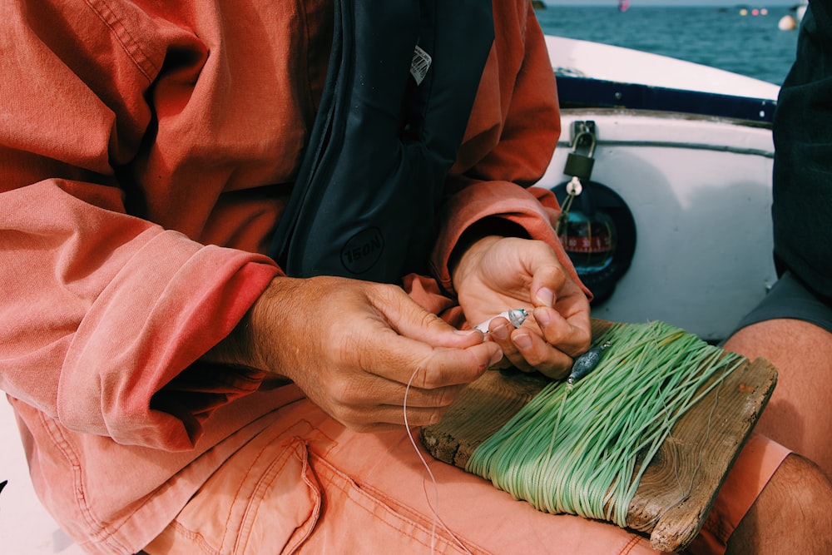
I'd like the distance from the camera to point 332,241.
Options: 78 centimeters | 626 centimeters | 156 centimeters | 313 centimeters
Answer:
78 centimeters
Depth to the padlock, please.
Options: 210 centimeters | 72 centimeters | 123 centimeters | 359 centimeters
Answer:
123 centimeters
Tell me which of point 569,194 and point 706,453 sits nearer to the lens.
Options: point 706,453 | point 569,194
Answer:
point 706,453
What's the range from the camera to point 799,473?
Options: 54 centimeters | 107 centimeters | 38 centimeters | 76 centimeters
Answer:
76 centimeters
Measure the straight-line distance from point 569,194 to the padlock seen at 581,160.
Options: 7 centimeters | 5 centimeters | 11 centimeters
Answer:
5 centimeters
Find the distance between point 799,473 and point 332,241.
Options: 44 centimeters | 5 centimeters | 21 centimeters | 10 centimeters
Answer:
44 centimeters
